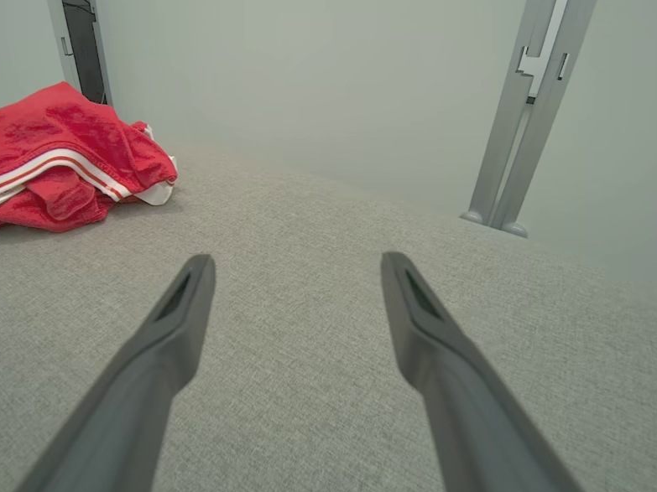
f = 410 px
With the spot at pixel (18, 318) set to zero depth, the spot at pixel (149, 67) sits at 709 millimeters.
